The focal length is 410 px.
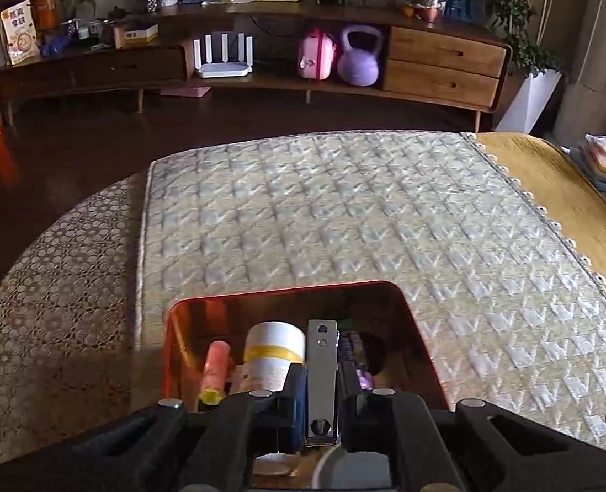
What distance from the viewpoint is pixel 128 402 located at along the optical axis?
0.299 metres

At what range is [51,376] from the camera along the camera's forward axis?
309mm

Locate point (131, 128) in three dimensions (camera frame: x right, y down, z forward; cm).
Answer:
(-75.6, -52.6, 166.4)

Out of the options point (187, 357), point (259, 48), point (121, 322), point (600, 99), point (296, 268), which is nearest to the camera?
point (187, 357)

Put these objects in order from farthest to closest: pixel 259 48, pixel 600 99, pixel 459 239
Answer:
pixel 259 48, pixel 600 99, pixel 459 239

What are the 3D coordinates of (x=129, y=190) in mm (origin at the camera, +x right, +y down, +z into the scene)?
(-230, -76, 513)

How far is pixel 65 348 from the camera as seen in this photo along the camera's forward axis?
33.3 cm

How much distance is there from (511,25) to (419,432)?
1928mm

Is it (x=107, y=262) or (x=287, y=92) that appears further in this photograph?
(x=287, y=92)

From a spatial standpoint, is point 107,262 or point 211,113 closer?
point 107,262

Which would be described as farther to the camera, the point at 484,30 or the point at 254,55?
the point at 254,55

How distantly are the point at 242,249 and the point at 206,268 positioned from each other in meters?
0.044

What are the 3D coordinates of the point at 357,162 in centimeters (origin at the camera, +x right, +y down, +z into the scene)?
(7.6, -11.7, 56.8)

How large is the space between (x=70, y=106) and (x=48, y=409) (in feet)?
6.785

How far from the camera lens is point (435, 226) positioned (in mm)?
474

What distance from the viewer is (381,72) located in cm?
160.2

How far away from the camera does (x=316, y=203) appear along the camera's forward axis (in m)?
0.493

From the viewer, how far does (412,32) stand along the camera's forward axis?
1439 millimetres

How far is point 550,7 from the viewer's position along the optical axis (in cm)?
135.9

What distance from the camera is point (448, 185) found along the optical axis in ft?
1.777

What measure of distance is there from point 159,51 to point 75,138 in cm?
52.9

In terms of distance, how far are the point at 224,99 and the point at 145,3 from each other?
615mm

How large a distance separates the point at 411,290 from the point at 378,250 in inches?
2.46
